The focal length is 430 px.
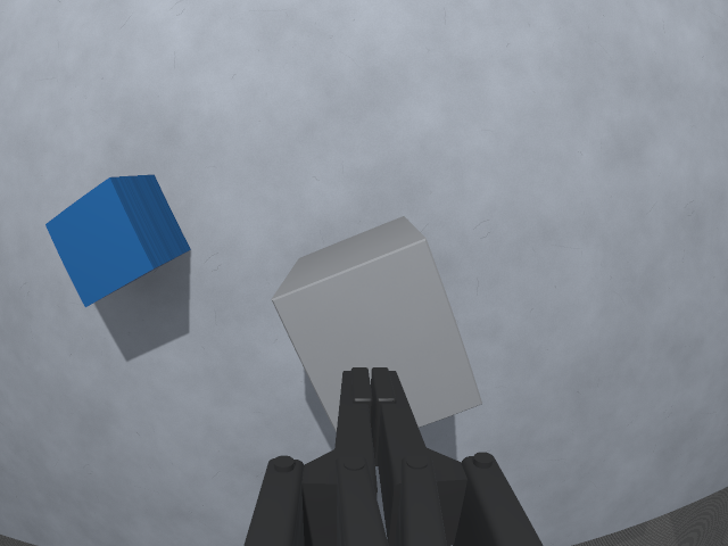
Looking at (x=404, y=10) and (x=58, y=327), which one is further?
(x=58, y=327)

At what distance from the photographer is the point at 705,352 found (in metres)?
0.290

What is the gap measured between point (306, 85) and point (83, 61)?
16.4cm

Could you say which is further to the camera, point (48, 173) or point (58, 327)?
point (58, 327)

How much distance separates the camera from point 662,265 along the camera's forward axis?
0.272 m

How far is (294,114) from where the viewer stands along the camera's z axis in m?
0.248

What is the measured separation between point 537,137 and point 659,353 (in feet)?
0.649

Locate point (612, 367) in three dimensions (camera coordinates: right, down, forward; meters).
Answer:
(0.191, 0.071, 0.290)

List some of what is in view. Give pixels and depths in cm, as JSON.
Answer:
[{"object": "block", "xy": [116, 236], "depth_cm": 20.7}, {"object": "box", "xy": [378, 321], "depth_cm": 18.3}]

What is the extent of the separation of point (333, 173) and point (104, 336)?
0.676 ft

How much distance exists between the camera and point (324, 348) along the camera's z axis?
0.610 feet

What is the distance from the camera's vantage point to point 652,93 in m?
0.244

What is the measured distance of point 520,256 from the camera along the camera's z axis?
270mm

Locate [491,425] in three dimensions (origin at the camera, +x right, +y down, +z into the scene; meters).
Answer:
(0.096, 0.112, 0.299)

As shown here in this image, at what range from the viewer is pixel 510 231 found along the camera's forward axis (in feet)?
0.872

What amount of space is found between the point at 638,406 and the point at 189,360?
0.354 m

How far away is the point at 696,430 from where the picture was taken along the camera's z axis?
30.9cm
